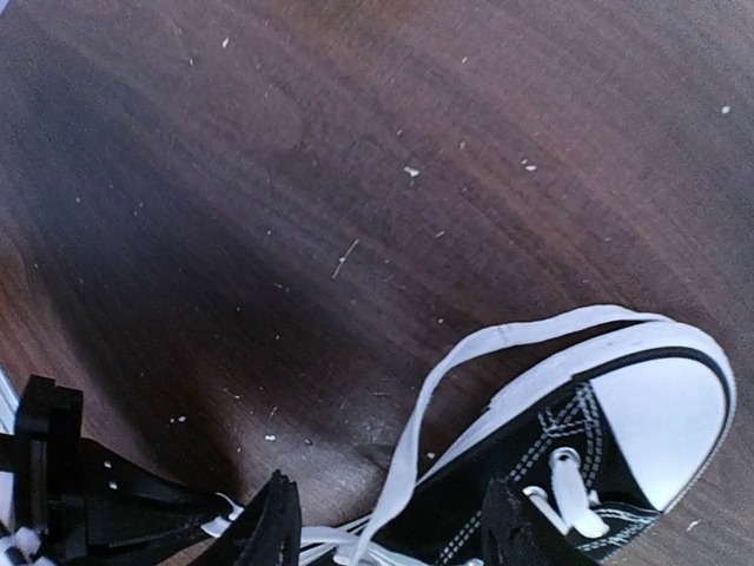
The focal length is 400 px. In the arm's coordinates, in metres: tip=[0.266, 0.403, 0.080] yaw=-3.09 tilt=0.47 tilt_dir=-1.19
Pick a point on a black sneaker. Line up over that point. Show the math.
Black sneaker: pixel (610, 427)
Going straight down, the gripper lands at: (414, 419)
Offset right in the image ≈ 0.069 m
Offset up in the image ≈ 0.005 m
Image right, in the arm's axes = (cos(yaw), sin(yaw)) = (cos(-3.09), sin(-3.09)) = (-0.999, -0.052)
Image up, in the arm's axes = (-sin(yaw), cos(yaw)) = (0.052, -0.999)
Move = offset right * image right + offset up * image up = 0.069 * (-0.999, -0.052) + 0.005 * (0.052, -0.999) = (-0.069, -0.009) m
Goal = tip + move = (0.266, 0.403) + (-0.069, -0.009) = (0.197, 0.394) m
Length of the move = sqrt((-0.069)^2 + (-0.009)^2) = 0.070 m
Lined up already (within 0.02 m)? 0.070 >= 0.02, so no
